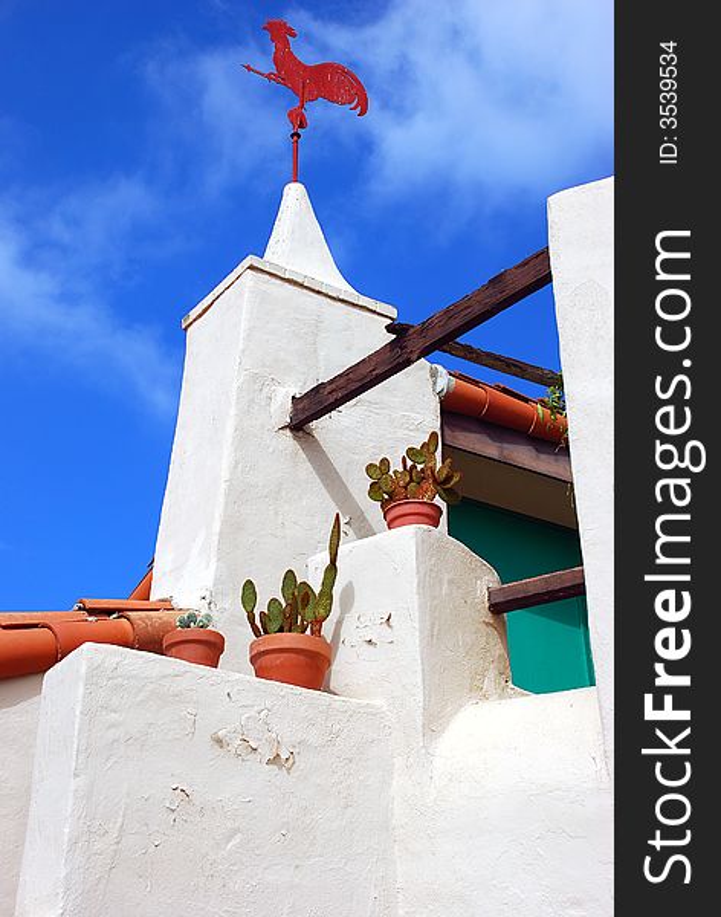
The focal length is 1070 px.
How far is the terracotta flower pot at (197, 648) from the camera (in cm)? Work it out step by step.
Edge pixels: (163, 638), (224, 650)
True span ≈ 25.2 cm
Span in the image = √((224 - 163)² + (650 - 638)²) = 62 px
Distance from the camera = focal length · true span / span in the image = 1070 · 25.2 / 62 = 434.9 cm
